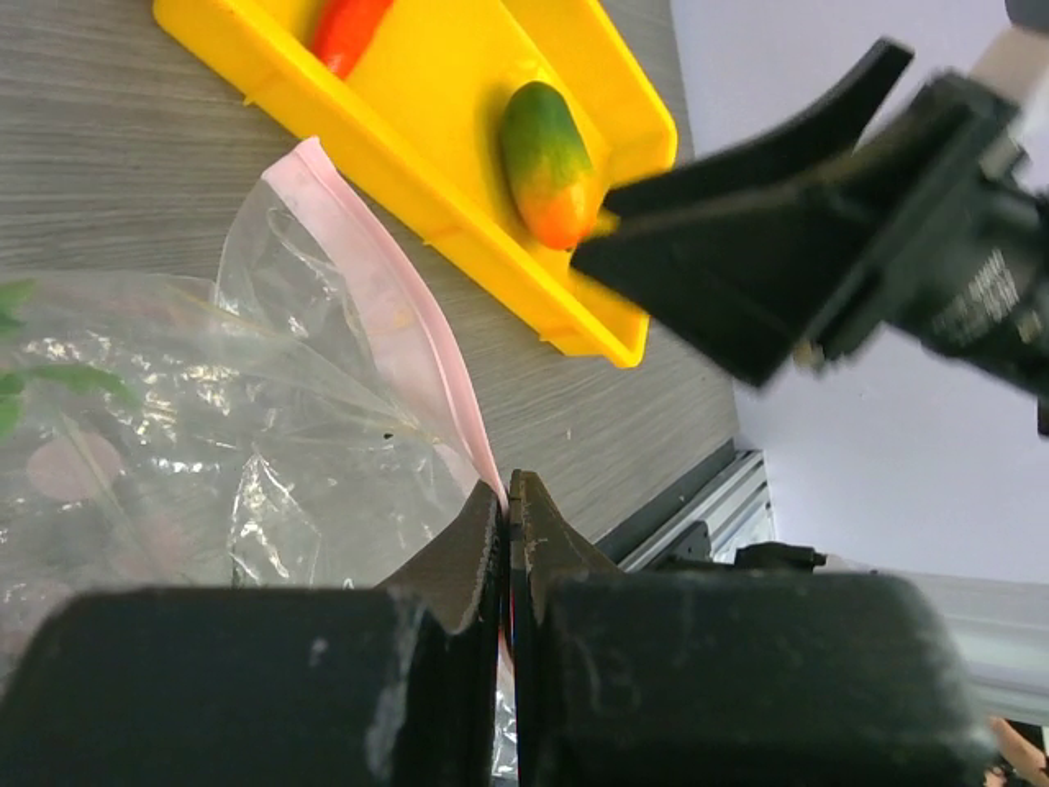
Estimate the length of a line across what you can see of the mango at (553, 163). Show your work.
Actual size: about 6.1 cm
Opposite edges: (508, 182), (587, 150)
Size in the image = sqrt((587 - 508)^2 + (182 - 150)^2) = 85 px
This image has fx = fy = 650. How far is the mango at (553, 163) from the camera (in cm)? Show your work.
Depth = focal length * actual size / size in the image = 650 * 6.1 / 85 = 46.6 cm
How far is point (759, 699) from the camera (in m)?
0.030
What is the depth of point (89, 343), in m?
0.258
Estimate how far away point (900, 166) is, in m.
0.171
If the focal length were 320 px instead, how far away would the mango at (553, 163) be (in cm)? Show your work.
Depth = focal length * actual size / size in the image = 320 * 6.1 / 85 = 23.0 cm
